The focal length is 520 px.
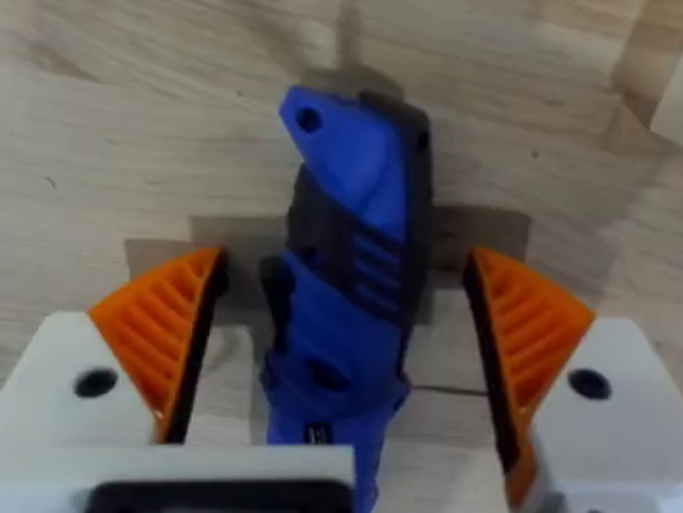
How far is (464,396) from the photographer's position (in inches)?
9.71

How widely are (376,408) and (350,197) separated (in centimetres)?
8.6

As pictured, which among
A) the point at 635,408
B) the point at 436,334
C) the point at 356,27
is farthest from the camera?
the point at 436,334

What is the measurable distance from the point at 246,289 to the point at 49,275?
7.7cm

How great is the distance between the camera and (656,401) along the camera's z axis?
0.470 ft

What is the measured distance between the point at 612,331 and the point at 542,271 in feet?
0.194

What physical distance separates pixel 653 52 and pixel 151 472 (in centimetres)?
20.5

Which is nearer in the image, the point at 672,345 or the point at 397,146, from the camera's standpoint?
the point at 397,146

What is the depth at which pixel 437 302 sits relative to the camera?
0.730 feet

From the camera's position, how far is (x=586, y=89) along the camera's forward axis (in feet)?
0.616

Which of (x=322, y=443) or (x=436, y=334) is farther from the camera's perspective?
(x=436, y=334)

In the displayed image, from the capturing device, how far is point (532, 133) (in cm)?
19.3

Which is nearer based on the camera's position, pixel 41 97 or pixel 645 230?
pixel 41 97

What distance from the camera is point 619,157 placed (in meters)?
0.200

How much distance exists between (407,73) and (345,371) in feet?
0.347

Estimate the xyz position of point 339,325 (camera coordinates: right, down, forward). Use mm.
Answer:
(-1, 23, 176)

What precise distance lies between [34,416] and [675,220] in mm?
238

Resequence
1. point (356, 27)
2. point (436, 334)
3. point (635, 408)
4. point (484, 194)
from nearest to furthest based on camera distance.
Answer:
point (635, 408) < point (356, 27) < point (484, 194) < point (436, 334)

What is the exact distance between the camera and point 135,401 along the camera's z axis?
0.144 metres

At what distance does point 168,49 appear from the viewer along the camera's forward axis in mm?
170

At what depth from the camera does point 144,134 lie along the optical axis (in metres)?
0.182

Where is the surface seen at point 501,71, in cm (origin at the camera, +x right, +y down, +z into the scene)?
(5.6, -6.5, 18.2)

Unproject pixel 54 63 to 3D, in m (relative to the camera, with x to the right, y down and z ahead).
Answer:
(-0.095, -0.064, 0.169)
